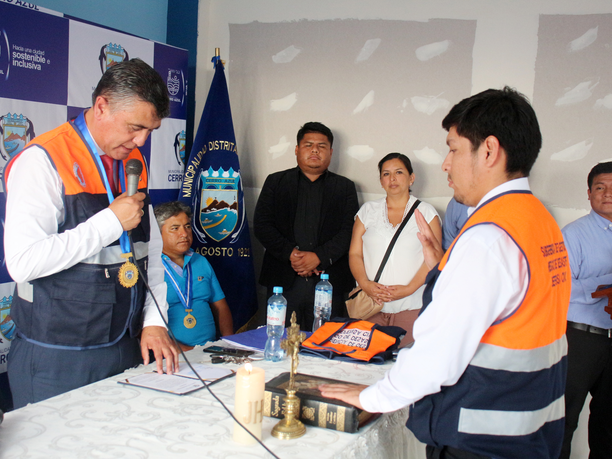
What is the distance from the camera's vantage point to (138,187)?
1.88m

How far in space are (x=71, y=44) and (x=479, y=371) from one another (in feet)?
9.52

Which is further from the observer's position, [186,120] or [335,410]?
[186,120]

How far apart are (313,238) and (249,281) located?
615 mm

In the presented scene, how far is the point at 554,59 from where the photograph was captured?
3342mm

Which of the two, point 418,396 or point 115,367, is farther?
point 115,367

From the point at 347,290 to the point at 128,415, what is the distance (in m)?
2.42

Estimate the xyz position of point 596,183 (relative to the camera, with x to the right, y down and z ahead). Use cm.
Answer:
(161, -26, 291)

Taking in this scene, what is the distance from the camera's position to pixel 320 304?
2684mm

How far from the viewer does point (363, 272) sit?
3293 millimetres

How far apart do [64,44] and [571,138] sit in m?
3.15

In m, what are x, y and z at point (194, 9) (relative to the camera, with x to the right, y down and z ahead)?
(-0.92, -1.82, 4.24)

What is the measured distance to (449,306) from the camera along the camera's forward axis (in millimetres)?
1161

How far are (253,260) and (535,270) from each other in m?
3.06

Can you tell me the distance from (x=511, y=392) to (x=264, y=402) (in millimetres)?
620

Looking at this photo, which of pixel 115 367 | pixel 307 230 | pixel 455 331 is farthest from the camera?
pixel 307 230

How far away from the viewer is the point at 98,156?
1700 millimetres

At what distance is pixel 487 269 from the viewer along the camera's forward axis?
1.15m

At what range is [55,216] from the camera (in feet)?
5.03

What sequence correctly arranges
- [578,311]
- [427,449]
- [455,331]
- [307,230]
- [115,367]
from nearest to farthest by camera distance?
[455,331] → [427,449] → [115,367] → [578,311] → [307,230]

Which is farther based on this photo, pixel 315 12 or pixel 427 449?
pixel 315 12

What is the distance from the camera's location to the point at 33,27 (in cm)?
278

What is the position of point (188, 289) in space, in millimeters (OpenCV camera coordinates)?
(-703, 359, 3072)
